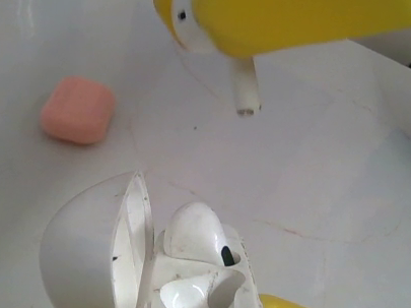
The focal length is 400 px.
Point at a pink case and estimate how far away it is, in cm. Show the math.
Location: (79, 110)
Opposite edges: (46, 100), (110, 122)
Size in the image = √((110 − 46)² + (122 − 100)²) = 68 px
Real size ≈ 4.6 cm
Distance = focal length × real size ÷ size in the image = 400 × 4.6 ÷ 68 = 27.1 cm
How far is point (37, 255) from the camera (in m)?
0.21
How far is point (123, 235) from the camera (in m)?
0.07
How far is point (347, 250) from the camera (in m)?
0.29
